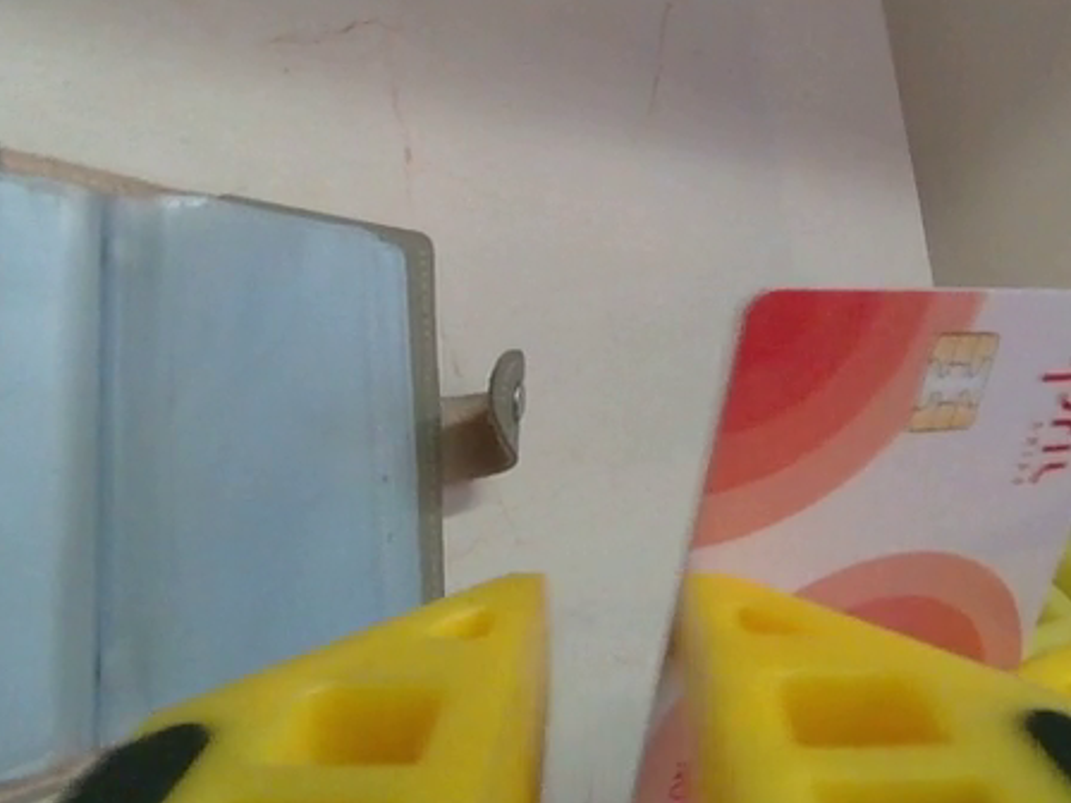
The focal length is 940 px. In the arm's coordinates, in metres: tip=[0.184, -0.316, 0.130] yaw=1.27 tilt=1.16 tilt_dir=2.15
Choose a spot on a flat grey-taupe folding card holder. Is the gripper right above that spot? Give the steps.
Flat grey-taupe folding card holder: pixel (120, 488)
Spot straight below the gripper: (72, 615)
Gap right in the image ≈ 0.004 m
Gap up in the image ≈ 0.020 m
Image right, in the arm's axes = (cos(yaw), sin(yaw)) = (cos(1.27), sin(1.27)) = (0.296, 0.955)
Image up, in the arm's axes = (-sin(yaw), cos(yaw)) = (-0.955, 0.296)
Move = gap right * image right + gap up * image up = 0.004 * (0.296, 0.955) + 0.020 * (-0.955, 0.296) = (-0.018, 0.010) m
New position = tip + move = (0.184, -0.316) + (-0.018, 0.010) = (0.166, -0.306) m
Length of the move = sqrt((-0.018)^2 + 0.010^2) = 0.021 m
Lined up (within 0.02 m)? 0.021 >= 0.02, so no
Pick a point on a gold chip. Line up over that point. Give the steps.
Gold chip: pixel (959, 381)
Spot straight below the gripper: (72, 615)
Gap right in the image ≈ 0.016 m
Gap up in the image ≈ 0.023 m
Image right, in the arm's axes = (cos(yaw), sin(yaw)) = (cos(1.27), sin(1.27)) = (0.296, 0.955)
Image up, in the arm's axes = (-sin(yaw), cos(yaw)) = (-0.955, 0.296)
Move = gap right * image right + gap up * image up = 0.016 * (0.296, 0.955) + 0.023 * (-0.955, 0.296) = (-0.017, 0.022) m
New position = tip + move = (0.184, -0.316) + (-0.017, 0.022) = (0.167, -0.294) m
Length of the move = sqrt((-0.017)^2 + 0.022^2) = 0.028 m
Already lined up (within 0.02 m)? 0.028 >= 0.02, so no
